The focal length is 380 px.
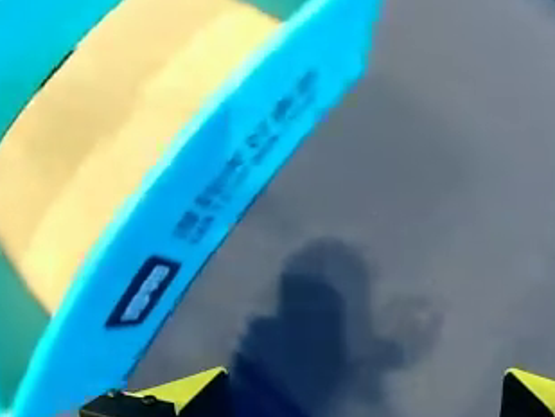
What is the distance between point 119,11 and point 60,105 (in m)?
0.12

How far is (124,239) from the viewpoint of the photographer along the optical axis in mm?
177

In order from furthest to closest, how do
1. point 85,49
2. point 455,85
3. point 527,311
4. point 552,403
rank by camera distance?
point 85,49
point 455,85
point 527,311
point 552,403

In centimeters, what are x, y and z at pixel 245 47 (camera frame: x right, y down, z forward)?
(-3.7, -15.5, 34.7)

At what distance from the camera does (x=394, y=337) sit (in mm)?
274

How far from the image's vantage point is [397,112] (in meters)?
0.32

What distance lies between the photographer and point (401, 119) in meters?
0.32

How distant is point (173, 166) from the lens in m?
0.18

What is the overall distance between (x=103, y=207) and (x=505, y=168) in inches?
14.41

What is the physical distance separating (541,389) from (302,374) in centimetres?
22.1

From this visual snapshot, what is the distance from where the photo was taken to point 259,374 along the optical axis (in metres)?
0.28

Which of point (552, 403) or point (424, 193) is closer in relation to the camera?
point (552, 403)

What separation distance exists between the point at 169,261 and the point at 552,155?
0.35 metres

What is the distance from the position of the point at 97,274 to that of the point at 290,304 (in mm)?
160

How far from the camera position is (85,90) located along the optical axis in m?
0.35

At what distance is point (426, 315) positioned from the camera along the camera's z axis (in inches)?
10.85

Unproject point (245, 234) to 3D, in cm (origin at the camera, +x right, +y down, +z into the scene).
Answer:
(-2.6, 2.1, 30.5)

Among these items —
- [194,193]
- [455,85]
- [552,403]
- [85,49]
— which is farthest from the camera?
[85,49]

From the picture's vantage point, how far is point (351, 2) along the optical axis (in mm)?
210

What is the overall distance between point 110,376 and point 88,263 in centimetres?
13.2

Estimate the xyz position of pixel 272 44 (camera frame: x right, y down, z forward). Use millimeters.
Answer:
(-6, -84, 183)

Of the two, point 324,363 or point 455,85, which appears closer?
point 324,363

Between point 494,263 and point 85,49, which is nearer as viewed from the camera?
point 494,263
